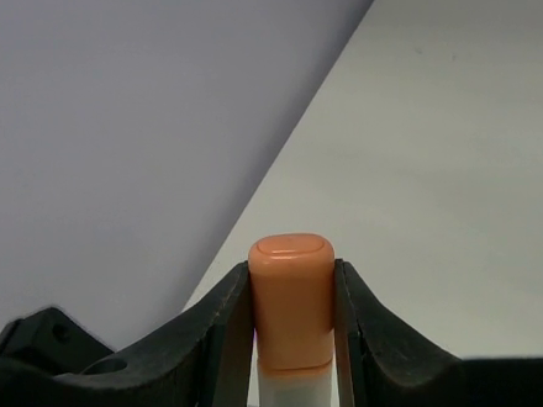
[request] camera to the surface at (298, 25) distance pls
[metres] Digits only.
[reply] 0.639
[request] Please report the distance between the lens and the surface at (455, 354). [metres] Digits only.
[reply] 0.394
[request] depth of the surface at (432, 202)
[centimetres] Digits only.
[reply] 47.4
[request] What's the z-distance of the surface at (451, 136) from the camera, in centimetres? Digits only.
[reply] 49.6
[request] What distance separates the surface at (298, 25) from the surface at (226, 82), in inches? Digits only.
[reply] 5.0
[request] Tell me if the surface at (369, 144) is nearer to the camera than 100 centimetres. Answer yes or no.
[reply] Yes
